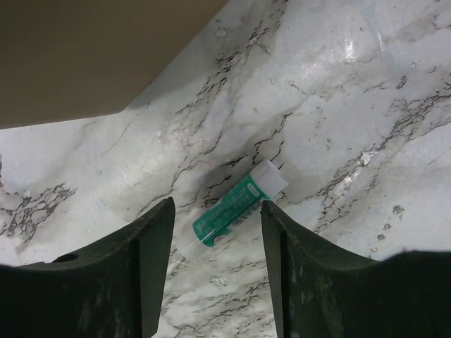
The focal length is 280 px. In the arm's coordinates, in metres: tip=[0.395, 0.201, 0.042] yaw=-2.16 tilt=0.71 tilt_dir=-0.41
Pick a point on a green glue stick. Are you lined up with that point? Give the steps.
Green glue stick: pixel (261, 186)
Spot straight below the gripper: (220, 201)
Gap right in the picture ≈ 0.023 m
Gap up in the picture ≈ 0.011 m
Picture right, in the arm's axes = (cos(yaw), sin(yaw)) = (cos(-2.16), sin(-2.16)) = (-0.556, -0.831)
Picture up, in the arm's axes = (-sin(yaw), cos(yaw)) = (0.831, -0.556)
Move = gap right × picture right + gap up × picture up = 0.023 × (-0.556, -0.831) + 0.011 × (0.831, -0.556) = (-0.004, -0.025) m
Goal = tip + move = (0.395, 0.201) + (-0.004, -0.025) = (0.391, 0.176) m
Distance to move = √((-0.004)² + (-0.025)²) = 0.025 m
Lined up (within 0.02 m)? 0.025 ≥ 0.02, so no
